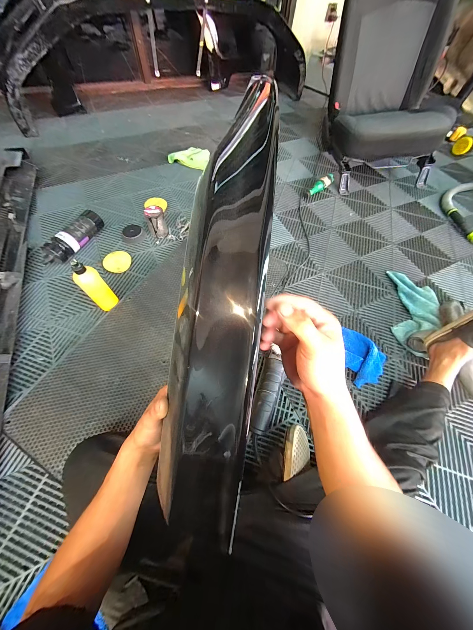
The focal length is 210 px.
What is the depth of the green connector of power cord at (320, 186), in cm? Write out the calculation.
Edges: (307, 194), (333, 176)
Real span ~ 16.6 cm
Span in pixels = sqrt((333 - 307)**2 + (194 - 176)**2) = 32 px
Distance from the camera = focal length * real span / span in pixels = 210 * 16.6 / 32 = 108.9 cm
